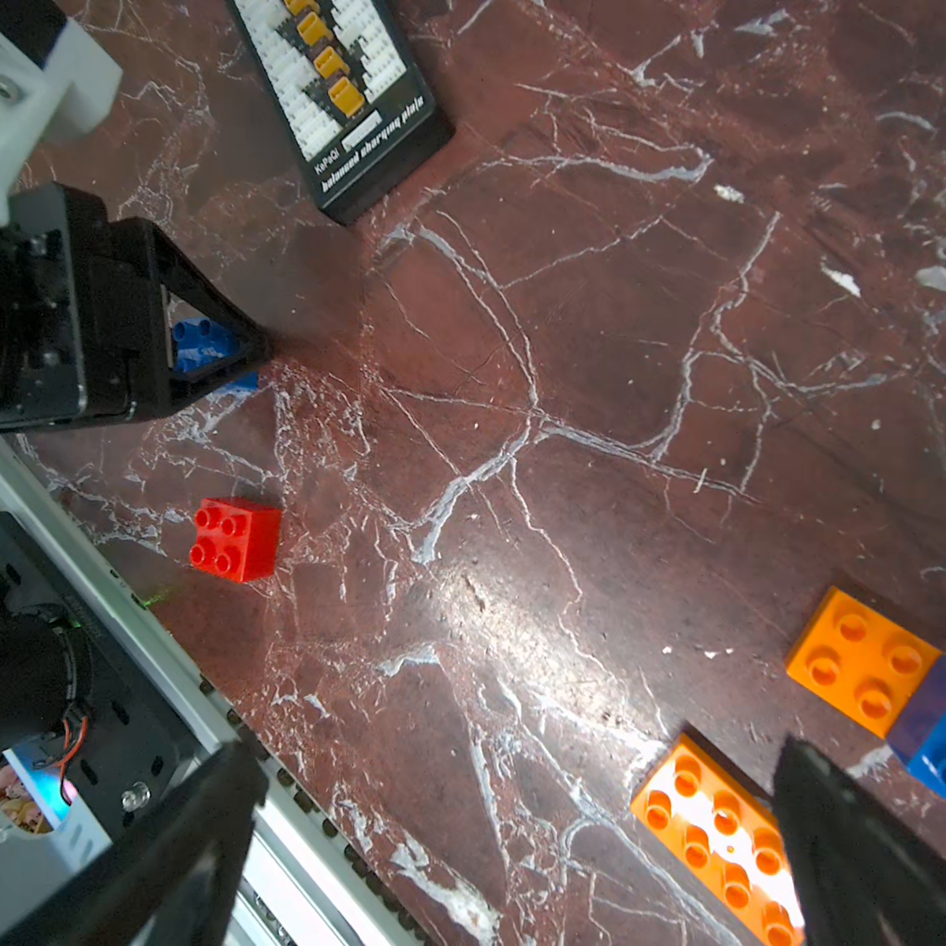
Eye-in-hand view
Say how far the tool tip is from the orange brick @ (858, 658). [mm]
134
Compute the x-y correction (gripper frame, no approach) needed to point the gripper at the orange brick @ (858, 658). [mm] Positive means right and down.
[110, 41]
